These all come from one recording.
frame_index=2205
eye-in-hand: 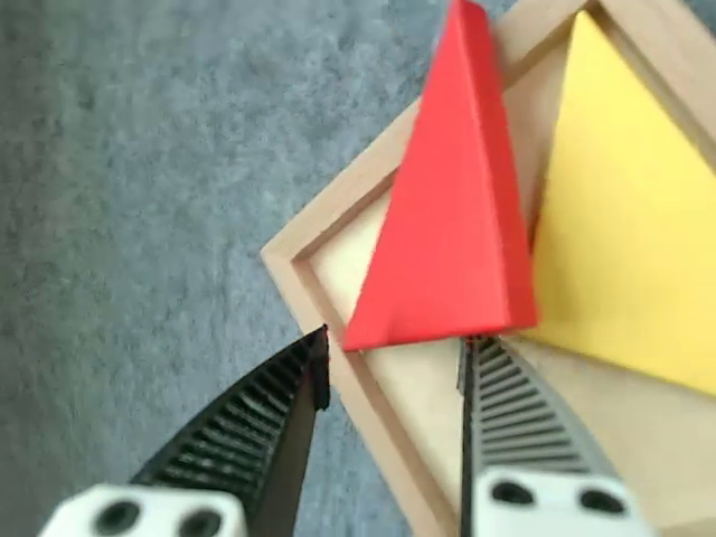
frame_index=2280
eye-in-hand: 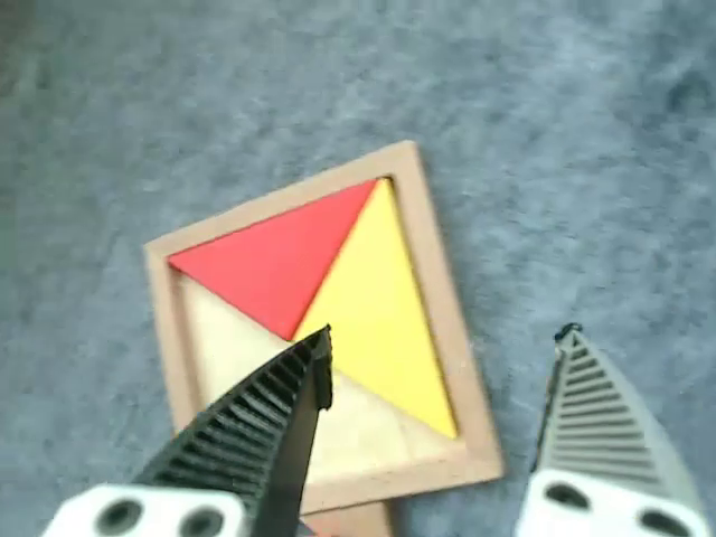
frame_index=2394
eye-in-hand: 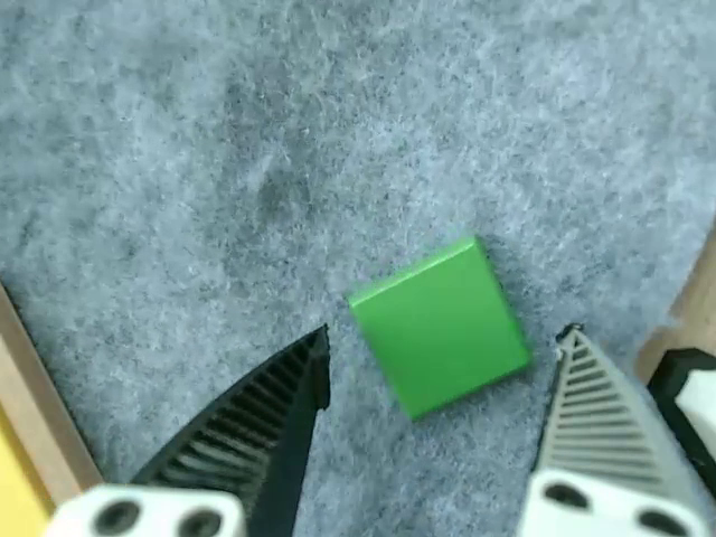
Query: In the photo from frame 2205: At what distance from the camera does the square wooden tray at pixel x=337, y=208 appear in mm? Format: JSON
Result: {"result_mm": 139}
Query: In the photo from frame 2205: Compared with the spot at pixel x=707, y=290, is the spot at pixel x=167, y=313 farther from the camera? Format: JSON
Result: {"result": true}
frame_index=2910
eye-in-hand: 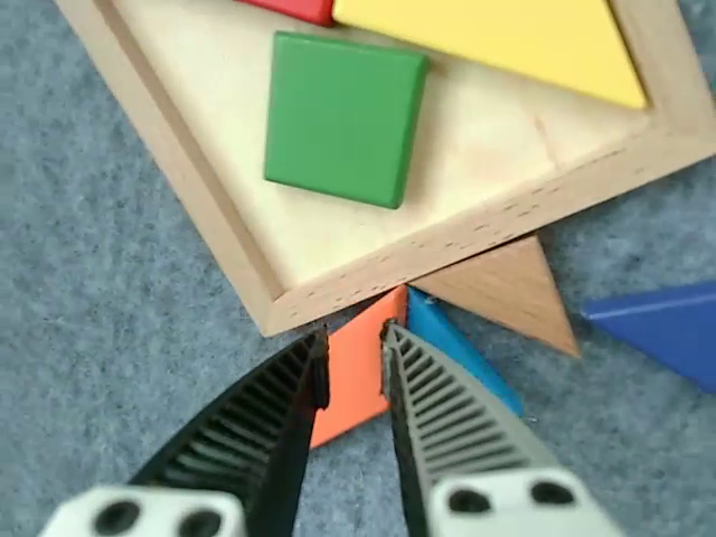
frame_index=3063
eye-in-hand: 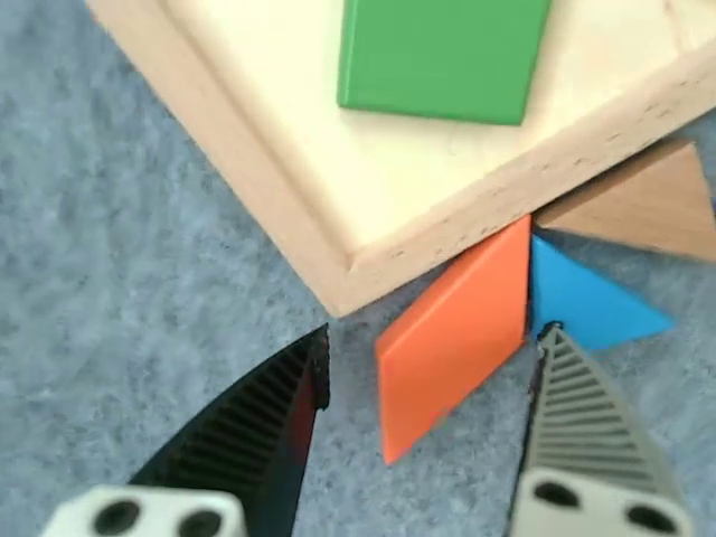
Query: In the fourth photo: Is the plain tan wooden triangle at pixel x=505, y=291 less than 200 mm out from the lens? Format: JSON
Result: {"result": true}
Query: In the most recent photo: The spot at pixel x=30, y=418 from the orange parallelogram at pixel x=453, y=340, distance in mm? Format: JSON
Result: {"result_mm": 106}
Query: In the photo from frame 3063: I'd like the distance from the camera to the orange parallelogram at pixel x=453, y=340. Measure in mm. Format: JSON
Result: {"result_mm": 115}
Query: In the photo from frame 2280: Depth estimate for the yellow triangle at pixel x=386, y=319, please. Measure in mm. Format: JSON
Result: {"result_mm": 176}
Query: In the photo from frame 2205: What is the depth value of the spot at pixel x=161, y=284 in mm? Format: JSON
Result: {"result_mm": 209}
